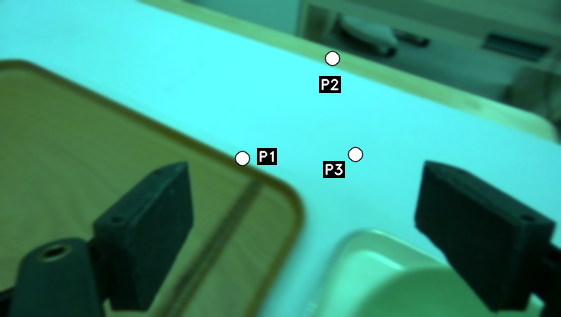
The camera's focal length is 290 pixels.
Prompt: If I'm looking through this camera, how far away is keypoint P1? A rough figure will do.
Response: 26 cm

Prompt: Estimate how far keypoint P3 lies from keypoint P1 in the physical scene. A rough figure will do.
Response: 11 cm

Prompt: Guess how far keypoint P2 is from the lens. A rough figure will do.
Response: 45 cm

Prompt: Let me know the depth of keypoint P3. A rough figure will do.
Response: 28 cm

